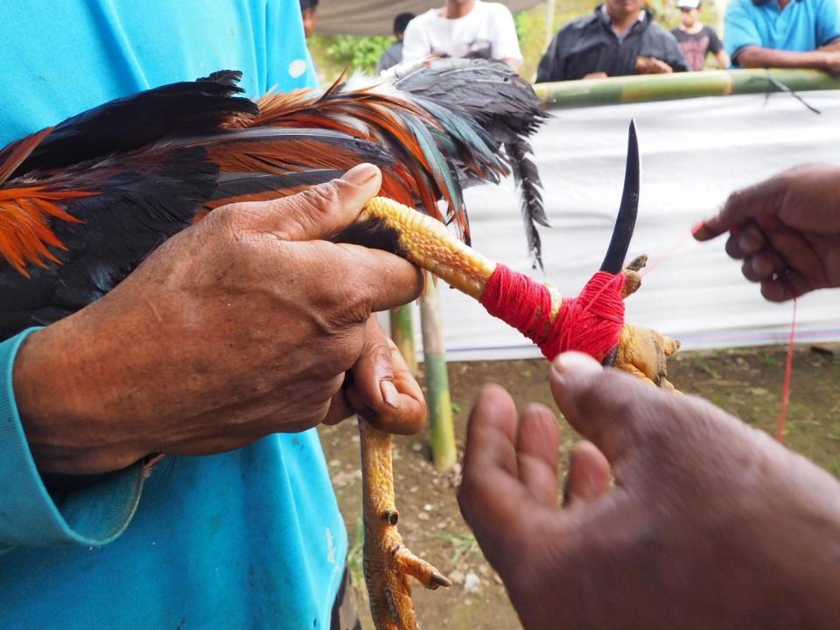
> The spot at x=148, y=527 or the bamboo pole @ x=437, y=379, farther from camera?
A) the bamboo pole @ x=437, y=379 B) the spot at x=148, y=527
A) the bamboo pole @ x=437, y=379
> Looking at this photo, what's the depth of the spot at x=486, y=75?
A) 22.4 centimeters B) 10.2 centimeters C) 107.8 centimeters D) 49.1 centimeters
C) 107.8 centimeters
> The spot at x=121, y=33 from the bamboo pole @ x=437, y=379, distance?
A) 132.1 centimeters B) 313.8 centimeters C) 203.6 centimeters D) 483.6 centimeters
A) 132.1 centimeters
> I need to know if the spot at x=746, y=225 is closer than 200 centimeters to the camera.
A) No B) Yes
B) Yes
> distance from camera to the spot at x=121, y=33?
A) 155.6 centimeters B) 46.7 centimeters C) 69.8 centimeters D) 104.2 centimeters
C) 69.8 centimeters
